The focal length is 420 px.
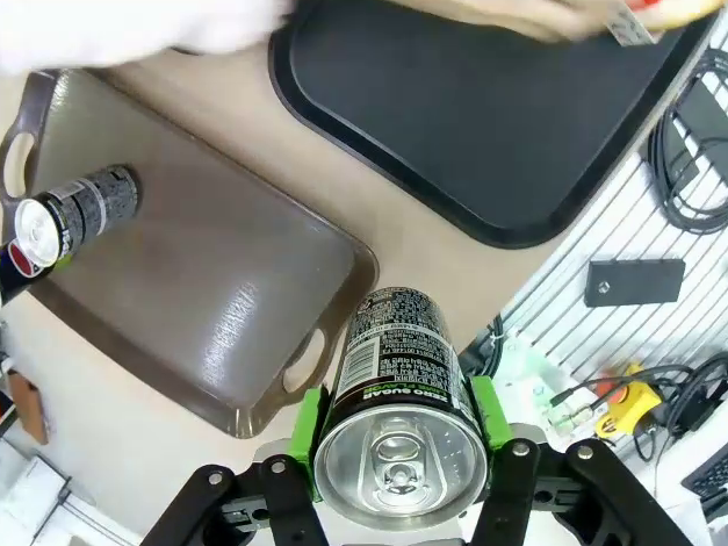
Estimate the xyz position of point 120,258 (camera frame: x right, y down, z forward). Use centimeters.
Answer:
(-22.4, -1.4, 34.2)

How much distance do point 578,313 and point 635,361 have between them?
141mm

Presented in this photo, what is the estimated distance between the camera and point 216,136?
300mm

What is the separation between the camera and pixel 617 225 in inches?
17.24

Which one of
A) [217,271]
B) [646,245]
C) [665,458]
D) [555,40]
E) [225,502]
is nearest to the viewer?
[225,502]

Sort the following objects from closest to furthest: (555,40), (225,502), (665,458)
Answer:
(225,502), (555,40), (665,458)

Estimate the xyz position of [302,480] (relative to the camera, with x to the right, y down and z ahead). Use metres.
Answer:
(-0.020, 0.066, 0.123)

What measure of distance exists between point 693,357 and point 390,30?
0.615 metres

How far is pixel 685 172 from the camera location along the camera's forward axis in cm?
38.0

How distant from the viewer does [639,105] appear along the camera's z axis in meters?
0.269

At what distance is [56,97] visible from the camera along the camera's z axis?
27.3cm

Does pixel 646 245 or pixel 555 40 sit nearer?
pixel 555 40

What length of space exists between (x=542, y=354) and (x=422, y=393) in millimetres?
491

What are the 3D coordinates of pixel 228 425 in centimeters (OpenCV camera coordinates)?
(-15.0, 16.8, 42.8)

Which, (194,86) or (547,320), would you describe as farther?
(547,320)

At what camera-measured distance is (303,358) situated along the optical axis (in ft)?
1.293

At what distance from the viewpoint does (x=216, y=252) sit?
1.111 feet

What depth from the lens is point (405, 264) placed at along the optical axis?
0.354 meters

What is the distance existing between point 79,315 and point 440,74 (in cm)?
41.3

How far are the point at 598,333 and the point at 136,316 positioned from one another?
57.3cm

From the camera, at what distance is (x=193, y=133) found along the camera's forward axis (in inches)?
11.74

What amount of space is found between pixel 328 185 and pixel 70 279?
0.926ft

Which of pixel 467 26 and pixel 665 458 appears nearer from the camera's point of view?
pixel 467 26
